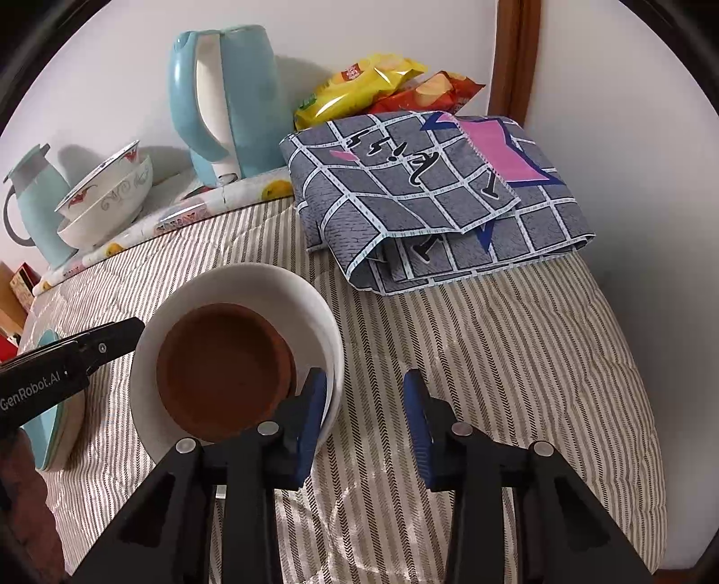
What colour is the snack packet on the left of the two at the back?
The snack packet on the left is yellow.

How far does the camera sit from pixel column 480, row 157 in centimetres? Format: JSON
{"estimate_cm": 21.4}

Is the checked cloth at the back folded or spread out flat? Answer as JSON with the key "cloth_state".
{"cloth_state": "folded"}

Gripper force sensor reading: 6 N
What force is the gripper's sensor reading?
The gripper's force sensor is reading 6 N.

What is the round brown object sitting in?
The round brown object is sitting in a white bowl.

